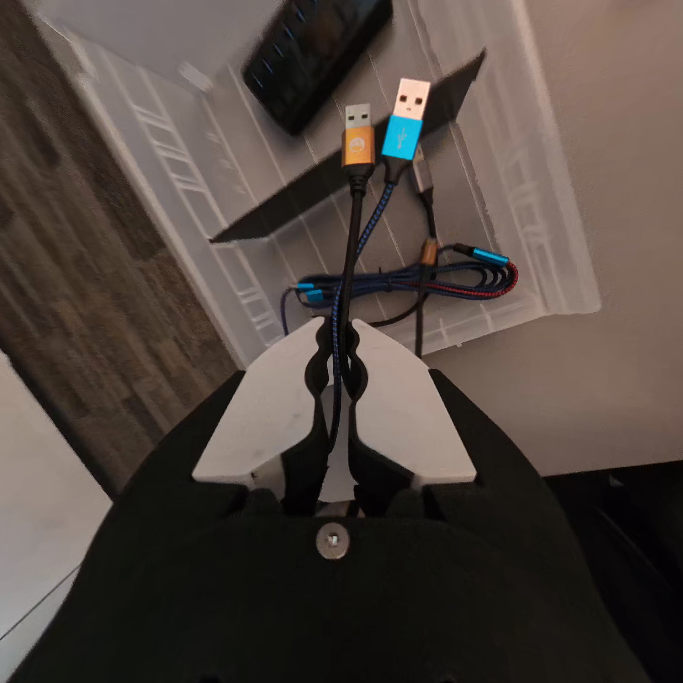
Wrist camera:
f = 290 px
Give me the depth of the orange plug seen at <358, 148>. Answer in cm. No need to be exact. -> About 11 centimetres.
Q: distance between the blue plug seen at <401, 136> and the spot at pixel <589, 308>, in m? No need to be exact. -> Looks like 0.13 metres.
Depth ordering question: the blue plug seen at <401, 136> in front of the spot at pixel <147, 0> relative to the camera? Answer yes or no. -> Yes.
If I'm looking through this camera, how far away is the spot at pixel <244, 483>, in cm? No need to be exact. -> 6 centimetres from the camera.
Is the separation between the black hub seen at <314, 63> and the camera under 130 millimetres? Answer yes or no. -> No.
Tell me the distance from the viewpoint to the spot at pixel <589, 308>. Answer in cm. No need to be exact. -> Approximately 15 centimetres.
